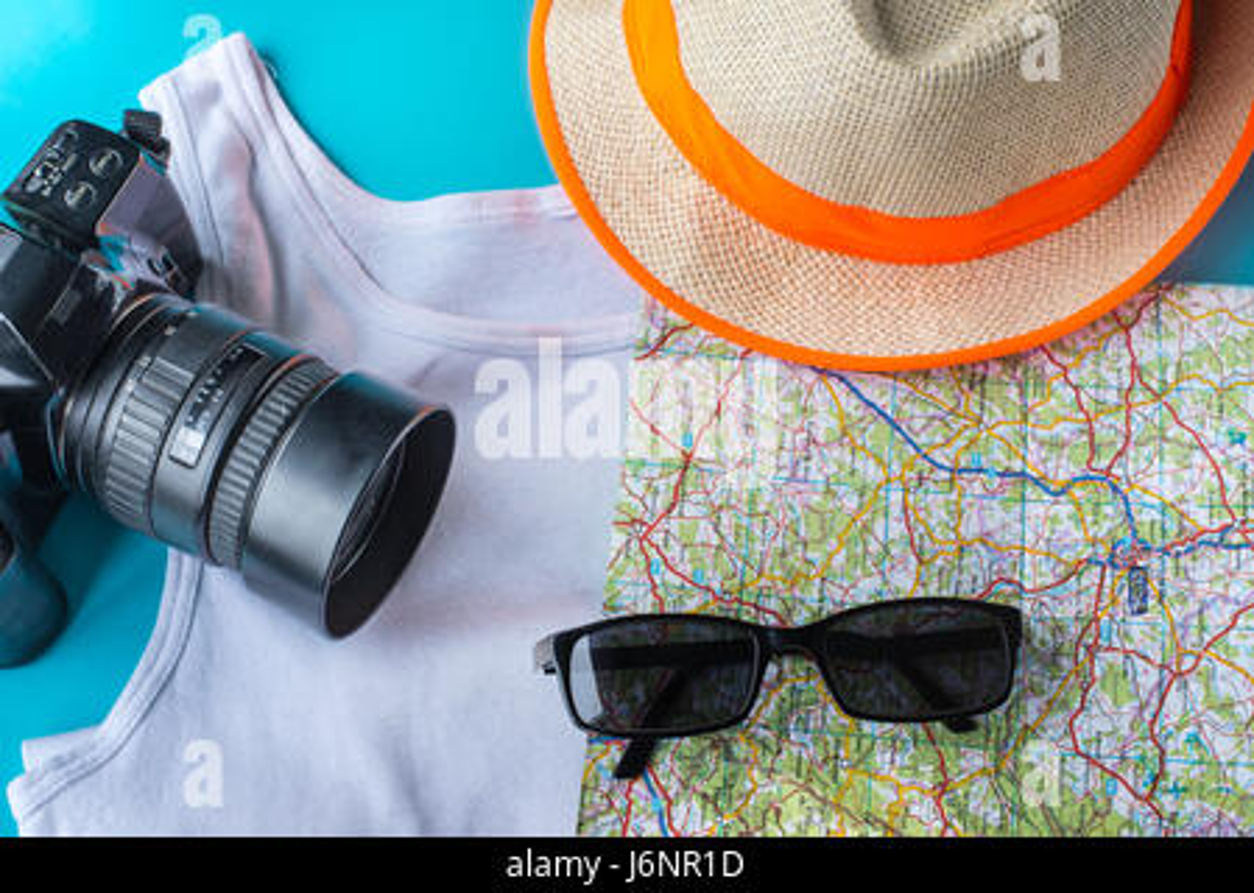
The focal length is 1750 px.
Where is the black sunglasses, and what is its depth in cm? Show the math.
Location: (738, 654)
Opposite edges: (543, 671), (1018, 654)
Apparent span = √((1018 − 543)² + (671 − 654)²) = 475 px
Real span ≈ 14.0 cm
Distance from the camera = focal length × real span ÷ apparent span = 1750 × 14.0 ÷ 475 = 51.6 cm
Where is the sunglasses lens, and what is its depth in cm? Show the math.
Location: (920, 659)
Opposite edges: (828, 662), (1012, 662)
Apparent span = 1012 − 828 = 184 px
Real span ≈ 5.4 cm
Distance from the camera = focal length × real span ÷ apparent span = 1750 × 5.4 ÷ 184 = 51.4 cm
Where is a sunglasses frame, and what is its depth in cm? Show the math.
Location: (775, 648)
Opposite edges: (540, 671), (1020, 643)
Apparent span = √((1020 − 540)² + (671 − 643)²) = 481 px
Real span ≈ 14.1 cm
Distance from the camera = focal length × real span ÷ apparent span = 1750 × 14.1 ÷ 481 = 51.3 cm
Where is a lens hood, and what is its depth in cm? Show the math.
Location: (347, 500)
Opposite edges: (291, 609), (400, 392)
Apparent span = √((400 − 291)² + (609 − 392)²) = 243 px
Real span ≈ 6.6 cm
Distance from the camera = focal length × real span ÷ apparent span = 1750 × 6.6 ÷ 243 = 47.5 cm
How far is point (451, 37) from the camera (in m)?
0.568
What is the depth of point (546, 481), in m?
0.538
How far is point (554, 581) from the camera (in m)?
0.534
